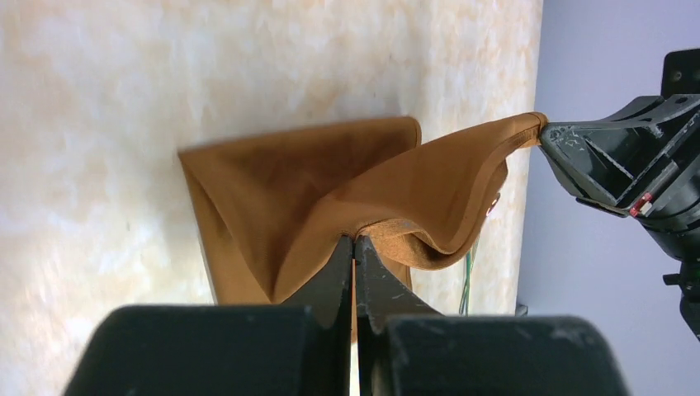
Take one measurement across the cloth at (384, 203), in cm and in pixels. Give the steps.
Real span: about 20.5 cm
Edges: (199, 226), (499, 189)
Span in the image = sqrt((499 - 199)^2 + (226 - 189)^2) = 302 px
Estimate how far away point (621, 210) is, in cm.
27.0
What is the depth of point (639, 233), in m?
0.65
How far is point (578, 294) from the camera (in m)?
0.76
